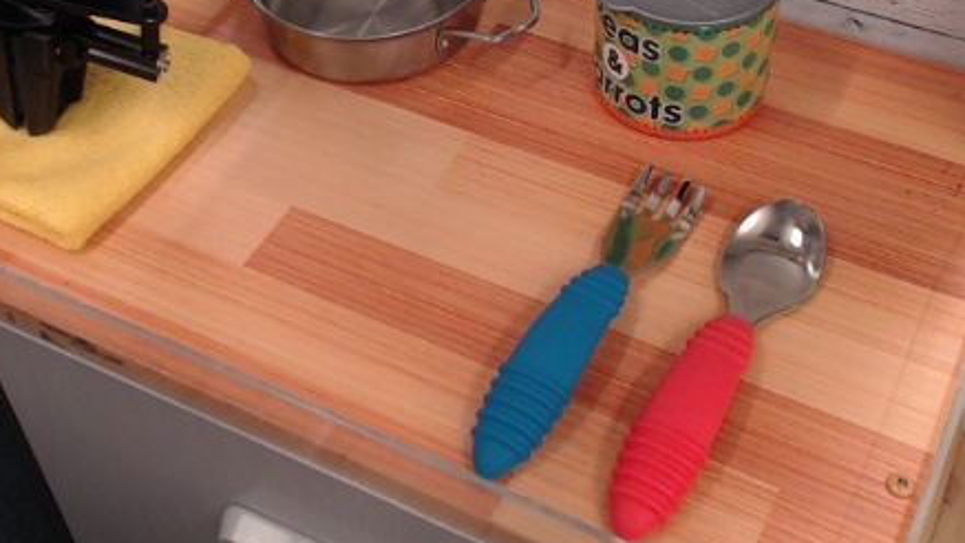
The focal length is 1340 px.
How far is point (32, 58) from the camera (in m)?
0.469
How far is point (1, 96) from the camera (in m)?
0.488
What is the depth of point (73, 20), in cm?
46.6
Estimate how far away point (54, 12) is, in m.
0.465
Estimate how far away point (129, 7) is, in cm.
45.5
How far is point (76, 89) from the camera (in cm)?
50.4
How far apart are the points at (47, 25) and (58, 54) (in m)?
0.011
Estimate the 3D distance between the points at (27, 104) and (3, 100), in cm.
1.7
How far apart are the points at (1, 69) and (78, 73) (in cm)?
3.1
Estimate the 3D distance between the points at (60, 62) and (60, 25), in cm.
1.3
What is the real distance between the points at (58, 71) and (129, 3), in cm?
3.8
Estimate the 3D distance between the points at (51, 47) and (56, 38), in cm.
0.4
